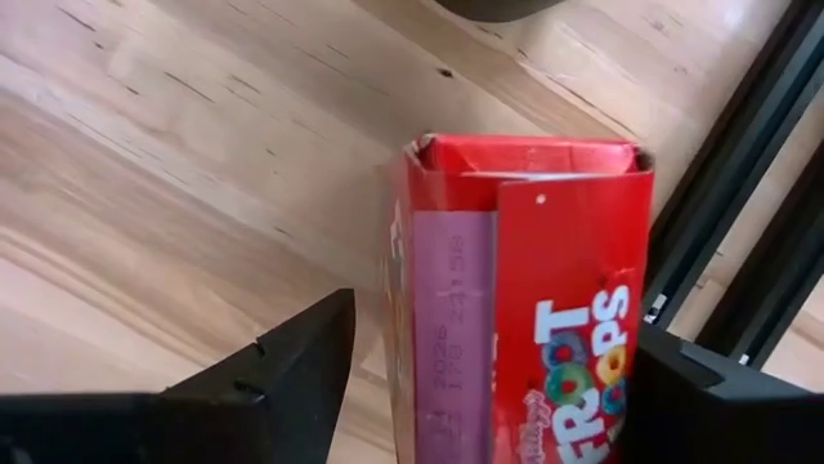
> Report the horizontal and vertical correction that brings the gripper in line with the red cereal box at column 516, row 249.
The planar move that aligns the end effector with the red cereal box is 0.1 inches to the right and 1.3 inches up.
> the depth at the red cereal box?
The red cereal box sits 2.4 inches from the camera.
